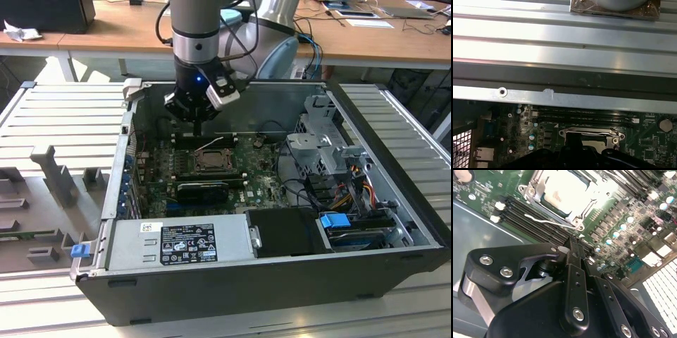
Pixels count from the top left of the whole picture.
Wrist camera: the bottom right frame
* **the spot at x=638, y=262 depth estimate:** 22.2 cm
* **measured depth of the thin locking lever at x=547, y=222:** 19.9 cm
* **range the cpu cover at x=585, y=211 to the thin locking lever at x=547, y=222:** 5.5 cm
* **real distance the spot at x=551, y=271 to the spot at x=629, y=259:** 16.7 cm
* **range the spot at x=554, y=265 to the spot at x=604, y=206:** 12.1 cm
